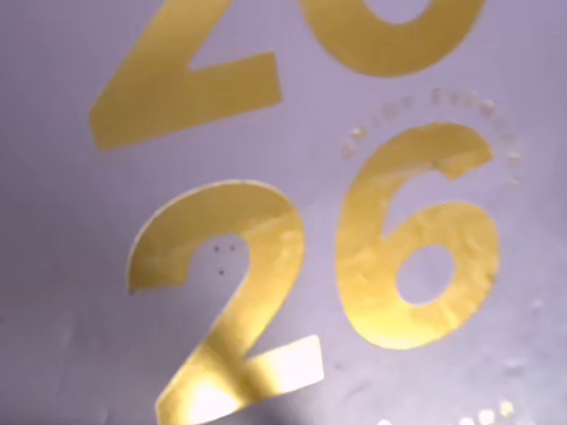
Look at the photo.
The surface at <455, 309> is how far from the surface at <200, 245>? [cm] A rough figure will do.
5

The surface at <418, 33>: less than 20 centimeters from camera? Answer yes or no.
Yes.

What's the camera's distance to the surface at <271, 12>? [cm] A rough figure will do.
8

